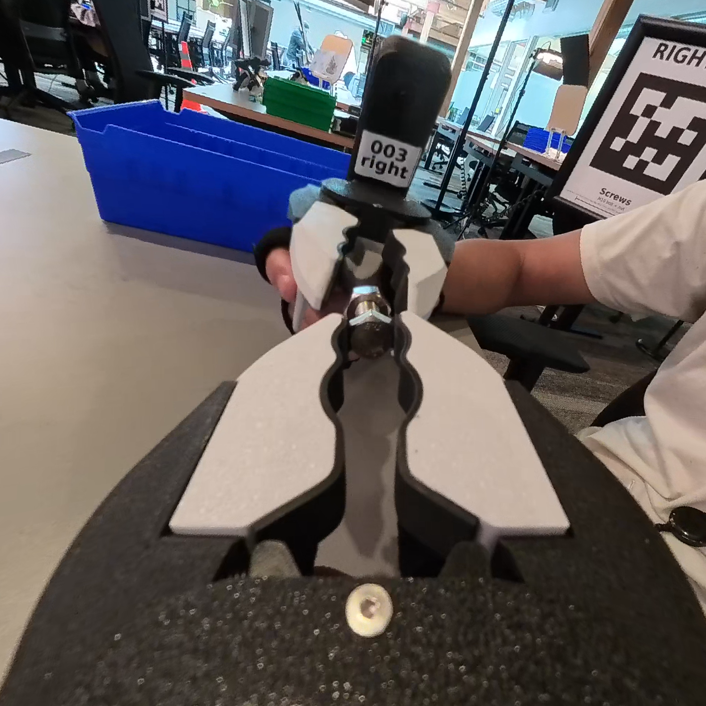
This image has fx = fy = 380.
The actual distance between the point at (x=187, y=529) and the point at (x=75, y=37) is close to one hundred eighty inches.
The distance between the lens and the point at (x=601, y=361) is eighty-three inches.
The estimated depth of the point at (x=76, y=70) from the camera is one hundred twenty-three inches.
Along the camera's viewing axis, the point at (x=337, y=426) is three inches out.
The z-distance from the camera to the point at (x=580, y=187) is twenty-eight inches.
In the comparison between the point at (x=187, y=529) and the point at (x=281, y=140), the closer to the camera is the point at (x=187, y=529).
The camera's distance to the point at (x=75, y=37) comes out to one hundred twenty-four inches.
The Euclidean distance from the point at (x=601, y=361) to the point at (x=580, y=187) measures sixty-nine inches.
